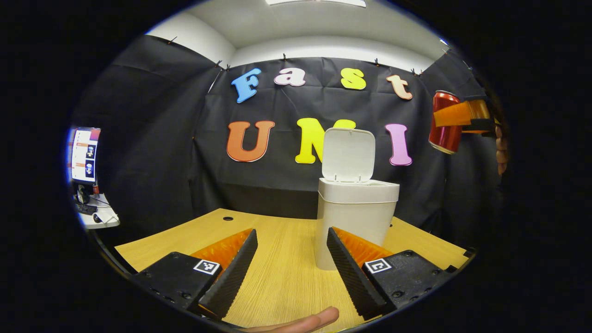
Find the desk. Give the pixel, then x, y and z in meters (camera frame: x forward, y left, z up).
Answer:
[282,277], at (0.262, 0.028, -0.289)

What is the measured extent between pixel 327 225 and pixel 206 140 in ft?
2.763

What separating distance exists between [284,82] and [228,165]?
0.693 m

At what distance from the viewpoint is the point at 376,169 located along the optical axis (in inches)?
28.25

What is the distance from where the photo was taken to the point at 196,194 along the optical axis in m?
0.750

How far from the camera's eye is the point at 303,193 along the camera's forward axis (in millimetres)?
734

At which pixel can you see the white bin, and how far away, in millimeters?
[356,217], 265 millimeters

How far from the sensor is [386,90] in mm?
711

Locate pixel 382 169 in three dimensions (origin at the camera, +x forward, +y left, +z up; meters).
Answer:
(0.710, -0.486, 0.004)

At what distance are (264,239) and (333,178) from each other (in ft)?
1.112

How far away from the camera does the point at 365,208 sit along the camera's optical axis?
10.31 inches

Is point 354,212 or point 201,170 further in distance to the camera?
point 201,170

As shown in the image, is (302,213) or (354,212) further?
(302,213)

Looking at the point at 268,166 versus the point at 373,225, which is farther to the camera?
the point at 268,166

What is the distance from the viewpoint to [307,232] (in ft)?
1.808

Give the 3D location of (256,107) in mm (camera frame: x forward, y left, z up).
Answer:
(814, 233, 441)

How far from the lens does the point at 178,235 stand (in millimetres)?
345

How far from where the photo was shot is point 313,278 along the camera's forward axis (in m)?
0.261

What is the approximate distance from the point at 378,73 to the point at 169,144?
149.3cm
